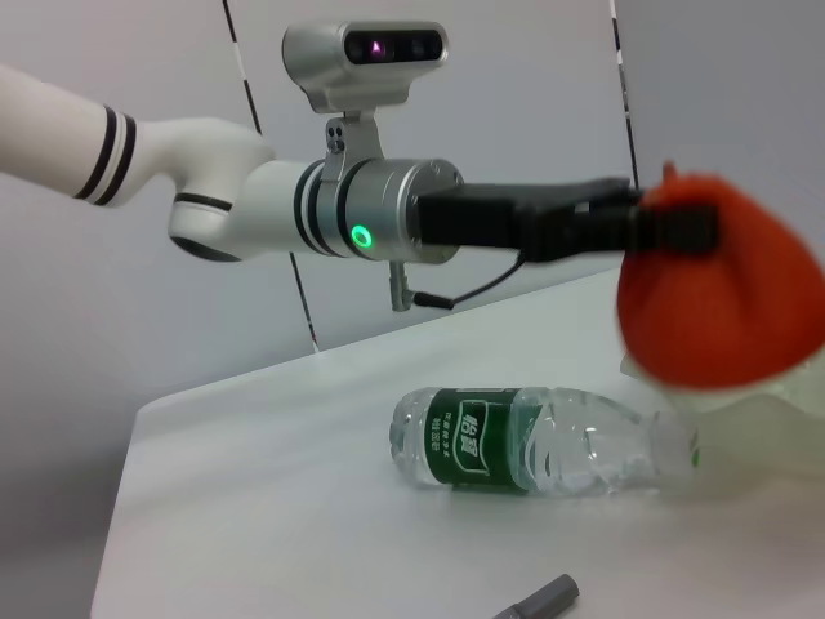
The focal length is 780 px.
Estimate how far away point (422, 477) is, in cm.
48.5
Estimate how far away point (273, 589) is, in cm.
42.3
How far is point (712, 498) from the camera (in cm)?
42.1
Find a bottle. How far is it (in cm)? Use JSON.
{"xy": [534, 439], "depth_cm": 44.0}
